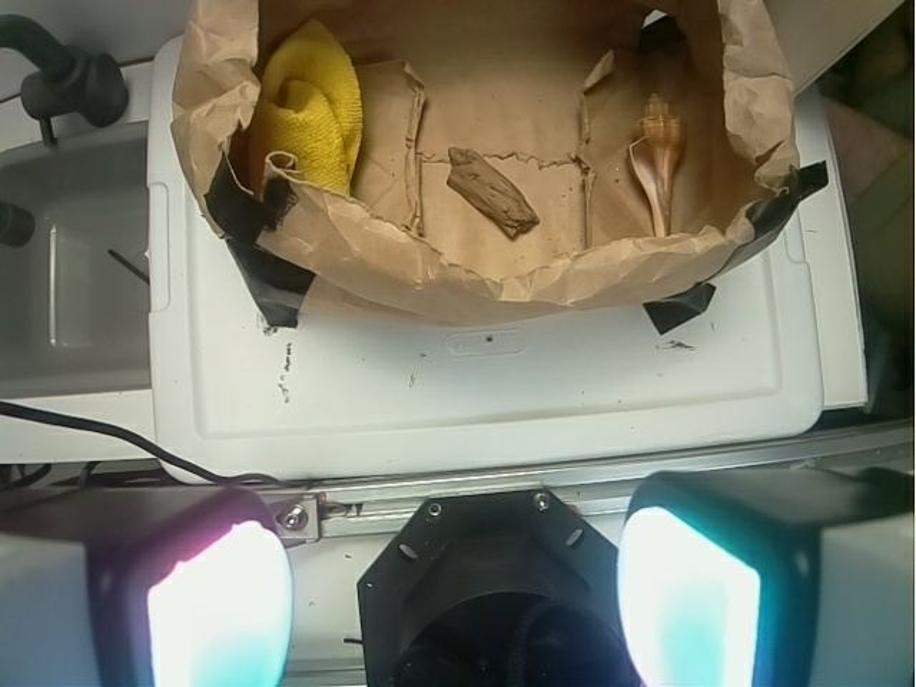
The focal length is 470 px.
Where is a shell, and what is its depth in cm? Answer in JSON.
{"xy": [653, 163], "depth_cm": 27.9}
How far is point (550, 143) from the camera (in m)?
0.297
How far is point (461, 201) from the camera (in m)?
0.295
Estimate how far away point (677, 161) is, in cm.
27.4
